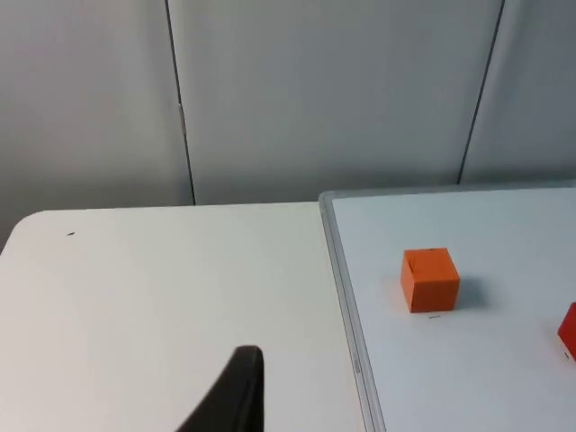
Q: If the fingers spread to 3 cm, is the orange cube seen at x=428, y=279 narrow enough for them?
A: no
Q: Determine whether the whiteboard seen at x=482, y=366 is down or up from the orange cube seen at x=428, y=279 in the image.
A: down
Q: Camera stays still; the whiteboard seen at x=482, y=366 moves. Right or left to be horizontally centred?
A: left
